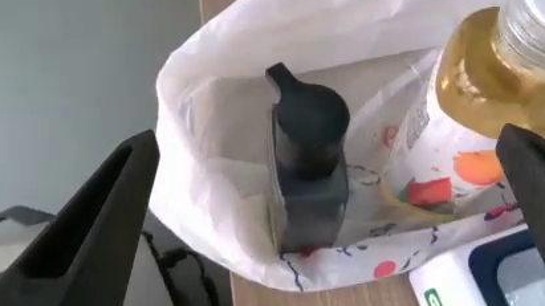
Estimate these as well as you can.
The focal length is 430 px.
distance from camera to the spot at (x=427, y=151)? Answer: The depth is 23.6 cm.
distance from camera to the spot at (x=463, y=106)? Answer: The depth is 20.3 cm.
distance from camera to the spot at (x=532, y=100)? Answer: The depth is 18.3 cm.
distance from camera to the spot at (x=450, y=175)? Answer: The depth is 24.0 cm.
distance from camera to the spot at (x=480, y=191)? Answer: The depth is 26.0 cm.
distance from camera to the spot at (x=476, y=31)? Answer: The depth is 19.5 cm.
